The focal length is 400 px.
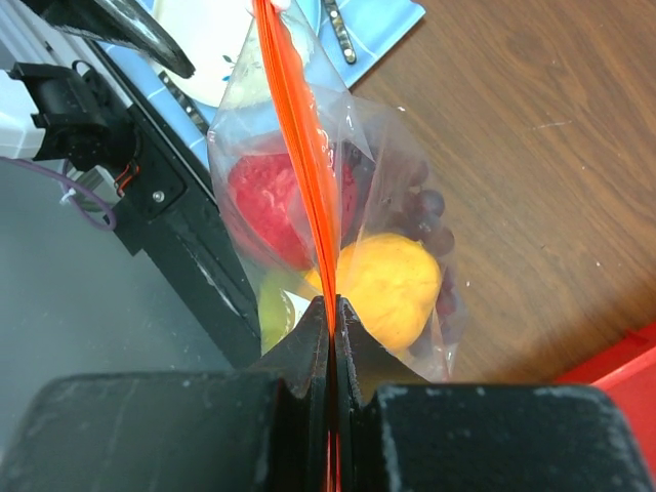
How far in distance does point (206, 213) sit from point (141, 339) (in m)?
0.188

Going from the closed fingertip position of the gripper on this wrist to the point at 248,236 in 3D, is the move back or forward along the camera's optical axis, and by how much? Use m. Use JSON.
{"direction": "forward", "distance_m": 0.059}

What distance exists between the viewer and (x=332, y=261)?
0.114 metres

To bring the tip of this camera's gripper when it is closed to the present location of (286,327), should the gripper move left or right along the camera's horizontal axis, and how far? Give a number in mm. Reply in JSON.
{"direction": "left", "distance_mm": 22}

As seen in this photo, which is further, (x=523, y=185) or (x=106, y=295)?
(x=106, y=295)

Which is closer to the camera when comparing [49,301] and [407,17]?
[407,17]

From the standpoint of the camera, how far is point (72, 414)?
0.031 m

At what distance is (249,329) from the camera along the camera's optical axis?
50.1 cm

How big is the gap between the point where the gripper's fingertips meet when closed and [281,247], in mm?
61

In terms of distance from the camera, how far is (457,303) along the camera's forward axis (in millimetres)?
462

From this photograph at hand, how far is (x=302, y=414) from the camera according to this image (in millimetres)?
46

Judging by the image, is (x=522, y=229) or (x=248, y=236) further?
(x=522, y=229)

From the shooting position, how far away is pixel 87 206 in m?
0.526

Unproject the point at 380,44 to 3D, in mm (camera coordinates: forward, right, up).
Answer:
(453, 50, 235)

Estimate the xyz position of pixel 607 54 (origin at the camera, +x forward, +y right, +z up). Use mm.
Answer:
(423, 288, 210)

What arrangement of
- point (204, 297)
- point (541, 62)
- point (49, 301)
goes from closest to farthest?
point (541, 62)
point (204, 297)
point (49, 301)

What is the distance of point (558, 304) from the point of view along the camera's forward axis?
44.7 centimetres

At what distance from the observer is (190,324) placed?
1.682ft

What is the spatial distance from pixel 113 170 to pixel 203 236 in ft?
0.452

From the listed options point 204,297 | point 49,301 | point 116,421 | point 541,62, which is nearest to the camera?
point 116,421

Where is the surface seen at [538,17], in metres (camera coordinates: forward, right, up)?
(0.431, 0.219, 0.254)

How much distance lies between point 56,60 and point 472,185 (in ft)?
1.810

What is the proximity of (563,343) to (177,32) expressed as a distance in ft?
1.911

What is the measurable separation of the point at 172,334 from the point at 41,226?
0.777 feet

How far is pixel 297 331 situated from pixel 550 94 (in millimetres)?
454

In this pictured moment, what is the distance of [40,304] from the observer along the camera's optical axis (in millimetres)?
545

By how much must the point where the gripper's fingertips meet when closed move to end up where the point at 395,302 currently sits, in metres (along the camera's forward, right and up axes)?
(0.055, 0.031, -0.008)
